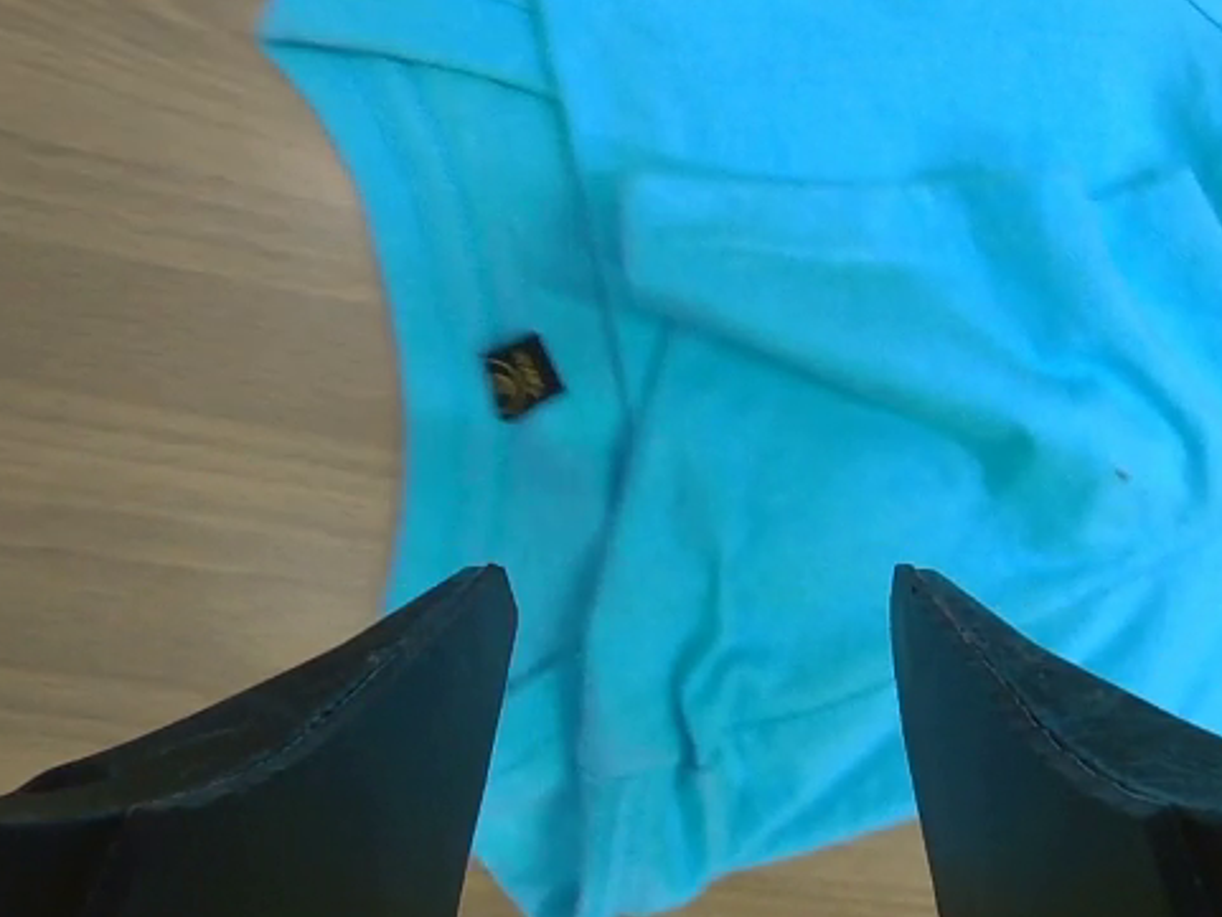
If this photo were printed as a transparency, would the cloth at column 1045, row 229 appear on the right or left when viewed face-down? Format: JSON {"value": "left"}
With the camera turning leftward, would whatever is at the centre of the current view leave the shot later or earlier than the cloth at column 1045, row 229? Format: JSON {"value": "later"}
